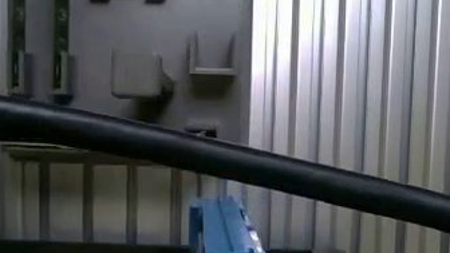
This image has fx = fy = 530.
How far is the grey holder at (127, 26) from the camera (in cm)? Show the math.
Real size ≈ 20.3 cm
Edge pixels: (9, 22), (250, 27)
Size in pixels = √((250 − 9)² + (27 − 22)²) = 241 px
Depth = focal length × real size / size in pixels = 530 × 20.3 / 241 = 44.6 cm
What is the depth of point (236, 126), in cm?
46.0
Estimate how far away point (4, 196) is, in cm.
47.1
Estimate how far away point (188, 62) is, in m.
0.451
